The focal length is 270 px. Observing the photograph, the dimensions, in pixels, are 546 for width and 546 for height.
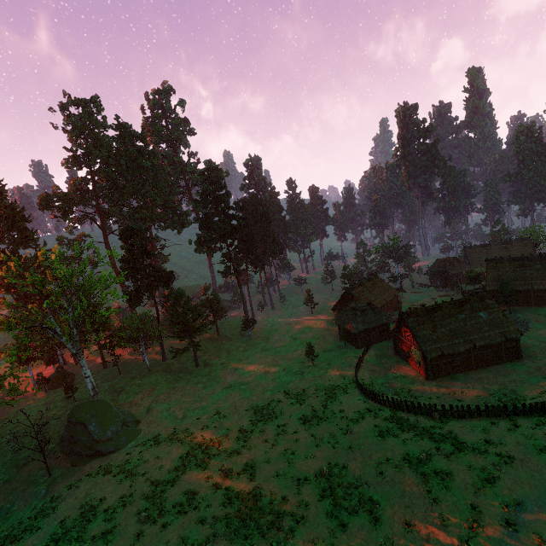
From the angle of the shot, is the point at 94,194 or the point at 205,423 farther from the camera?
the point at 94,194

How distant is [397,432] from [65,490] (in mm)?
31798

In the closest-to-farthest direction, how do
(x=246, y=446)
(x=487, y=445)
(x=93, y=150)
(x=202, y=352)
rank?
1. (x=487, y=445)
2. (x=246, y=446)
3. (x=202, y=352)
4. (x=93, y=150)

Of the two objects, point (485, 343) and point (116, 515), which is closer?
point (116, 515)

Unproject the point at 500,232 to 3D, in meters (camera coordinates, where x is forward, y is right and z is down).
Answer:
(76.56, 63.76, -11.36)

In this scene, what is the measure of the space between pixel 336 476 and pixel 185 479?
13410 millimetres

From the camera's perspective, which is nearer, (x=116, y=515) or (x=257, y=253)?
(x=116, y=515)

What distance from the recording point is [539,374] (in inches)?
1208

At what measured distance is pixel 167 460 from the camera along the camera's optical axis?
2745 cm

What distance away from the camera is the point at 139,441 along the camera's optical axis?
31.9m

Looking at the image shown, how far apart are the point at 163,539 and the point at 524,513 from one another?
2327 cm

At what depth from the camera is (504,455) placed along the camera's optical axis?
18.9 m

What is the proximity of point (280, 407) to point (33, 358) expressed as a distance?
46.4 m

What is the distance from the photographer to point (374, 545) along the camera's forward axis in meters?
16.7

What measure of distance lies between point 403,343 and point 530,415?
1743cm

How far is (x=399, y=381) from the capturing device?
35.0 meters

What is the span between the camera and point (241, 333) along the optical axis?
58.6 meters

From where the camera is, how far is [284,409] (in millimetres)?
32500

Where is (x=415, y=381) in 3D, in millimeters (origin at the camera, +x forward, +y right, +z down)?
(34312, 17853, 13671)

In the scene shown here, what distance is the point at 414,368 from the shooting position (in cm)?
3712

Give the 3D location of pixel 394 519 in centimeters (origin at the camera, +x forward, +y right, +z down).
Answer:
(1777, 791, 1602)

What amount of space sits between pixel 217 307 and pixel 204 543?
42.1m

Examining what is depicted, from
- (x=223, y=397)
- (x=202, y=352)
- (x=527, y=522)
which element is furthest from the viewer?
(x=202, y=352)
